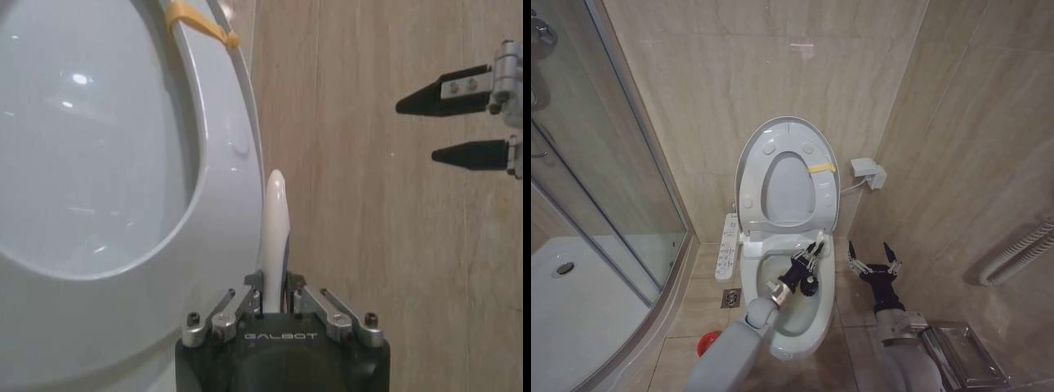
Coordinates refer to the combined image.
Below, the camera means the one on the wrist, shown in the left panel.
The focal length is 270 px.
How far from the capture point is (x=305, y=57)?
0.73 metres

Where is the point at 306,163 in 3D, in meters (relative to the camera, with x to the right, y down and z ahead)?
(0.107, -0.065, 0.679)

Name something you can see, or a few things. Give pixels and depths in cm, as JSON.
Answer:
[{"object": "toilet brush", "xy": [274, 237], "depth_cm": 20.2}]

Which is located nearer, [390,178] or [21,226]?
[21,226]

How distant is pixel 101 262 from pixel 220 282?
0.12 meters

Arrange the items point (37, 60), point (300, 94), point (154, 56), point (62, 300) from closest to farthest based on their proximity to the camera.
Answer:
1. point (62, 300)
2. point (37, 60)
3. point (154, 56)
4. point (300, 94)

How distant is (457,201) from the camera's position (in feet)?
1.50

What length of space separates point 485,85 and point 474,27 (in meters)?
0.42

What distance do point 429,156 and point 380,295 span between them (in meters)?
0.22

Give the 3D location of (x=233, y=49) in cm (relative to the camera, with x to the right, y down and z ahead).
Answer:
(-4.5, -16.0, 38.3)

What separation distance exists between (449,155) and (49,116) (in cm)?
40.9

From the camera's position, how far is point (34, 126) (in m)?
0.24

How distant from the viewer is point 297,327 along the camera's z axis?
0.399 feet

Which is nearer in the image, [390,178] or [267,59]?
[390,178]

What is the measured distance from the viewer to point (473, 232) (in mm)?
439

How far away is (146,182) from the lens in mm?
305

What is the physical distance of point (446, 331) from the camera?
44.5 cm

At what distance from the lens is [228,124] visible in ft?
1.06
